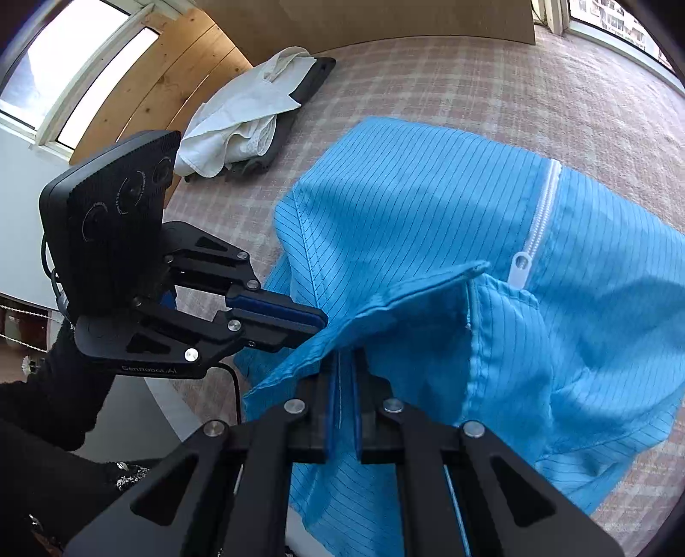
Prompt: i need the depth for the white cloth at column 244, row 120
Response: 25.0 cm

Prompt: Depth reading at the zipper at column 542, row 219?
Response: 10.3 cm

Prompt: In terms of distance to the camera, which is greater: the point at column 503, row 268 or the point at column 455, row 178?
Response: the point at column 455, row 178

Prompt: What distance separates the garment at column 428, row 223 from the camera?
Response: 14.1 cm

Prompt: Please determine whether the point at column 205, row 151 is closer to the camera than the point at column 448, row 97. (yes/no)
Response: no

